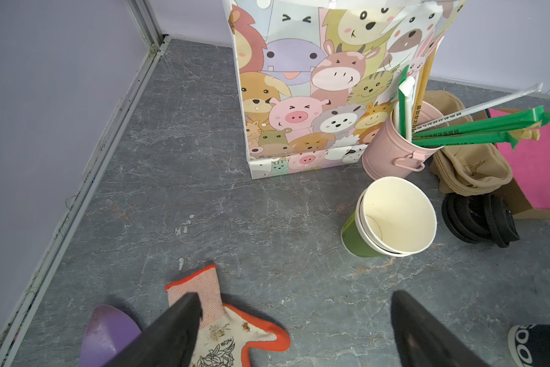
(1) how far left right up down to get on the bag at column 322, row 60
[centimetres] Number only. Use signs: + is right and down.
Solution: (2.8, -9.6)
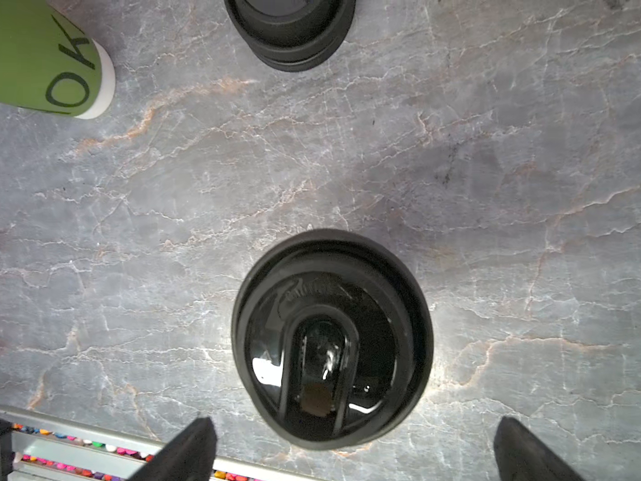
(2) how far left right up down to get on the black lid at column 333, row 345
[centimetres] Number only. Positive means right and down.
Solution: (-0.8, -1.2)
